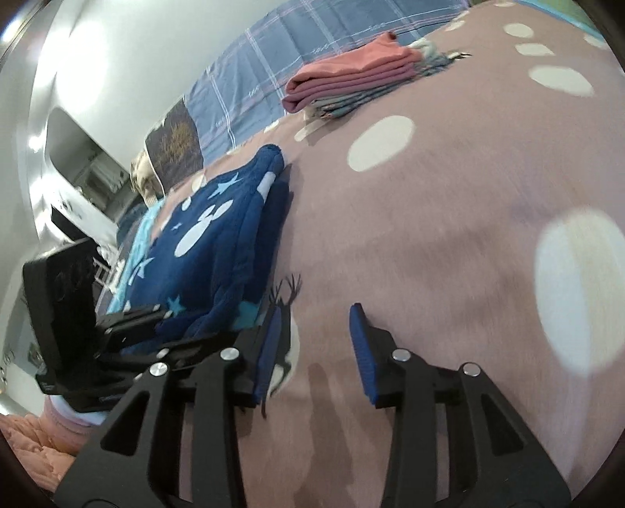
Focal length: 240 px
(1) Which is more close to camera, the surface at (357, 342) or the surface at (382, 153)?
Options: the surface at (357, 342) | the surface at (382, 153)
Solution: the surface at (357, 342)
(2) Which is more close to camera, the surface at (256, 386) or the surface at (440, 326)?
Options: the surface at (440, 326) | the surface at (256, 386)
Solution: the surface at (256, 386)
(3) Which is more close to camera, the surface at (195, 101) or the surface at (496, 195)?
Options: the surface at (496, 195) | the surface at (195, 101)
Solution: the surface at (496, 195)
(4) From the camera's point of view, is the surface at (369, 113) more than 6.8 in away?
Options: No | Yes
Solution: Yes
